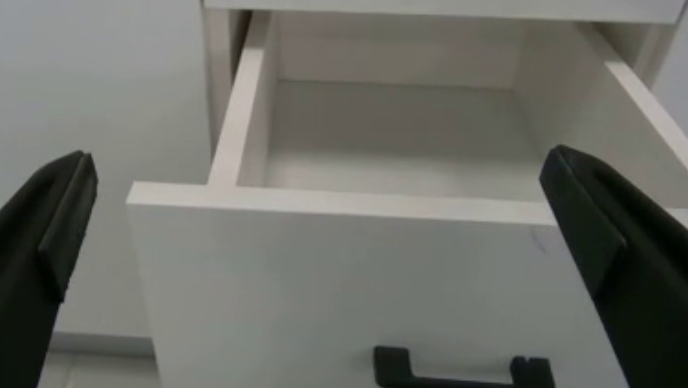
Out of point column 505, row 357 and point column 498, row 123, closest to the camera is point column 505, row 357.
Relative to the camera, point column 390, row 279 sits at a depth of 0.302 metres.
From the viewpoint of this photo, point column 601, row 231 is 0.113 metres away.
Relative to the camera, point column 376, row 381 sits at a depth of 0.336 metres.
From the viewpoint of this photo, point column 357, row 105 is 0.716 metres away.
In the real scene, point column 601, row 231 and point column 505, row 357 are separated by 0.256 metres, point to point.
